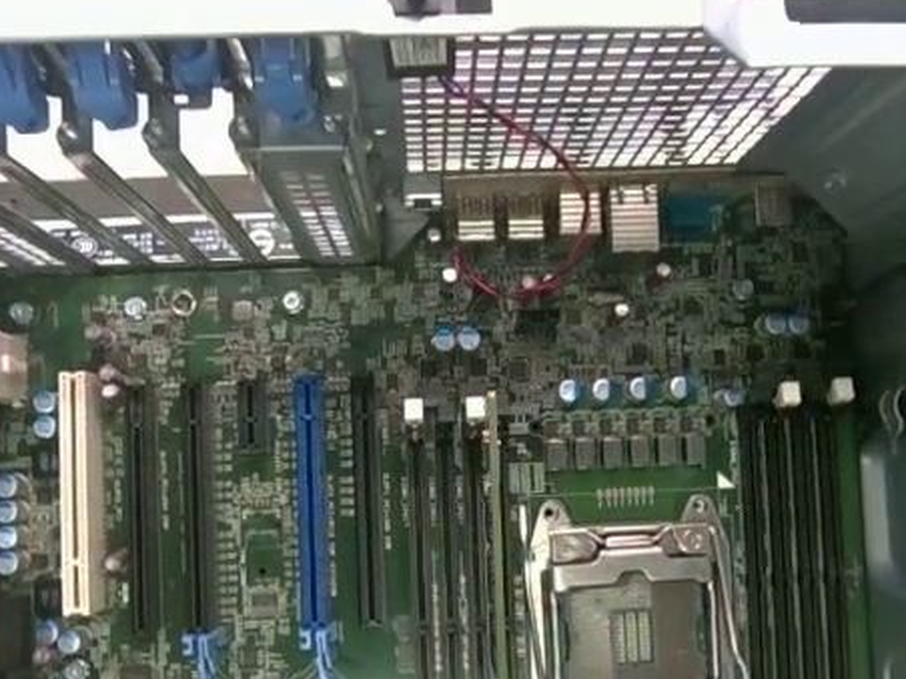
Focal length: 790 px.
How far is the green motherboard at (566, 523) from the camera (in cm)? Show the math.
Physical size ≈ 30.6 cm
Edge pixels: (34, 585), (856, 490)
Apparent size = √((856 − 34)² + (585 − 490)²) = 827 px
Depth = focal length × physical size ÷ apparent size = 790 × 30.6 ÷ 827 = 29.2 cm
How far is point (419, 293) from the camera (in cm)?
29.7
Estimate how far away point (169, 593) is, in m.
0.287
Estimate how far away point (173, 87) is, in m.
0.184
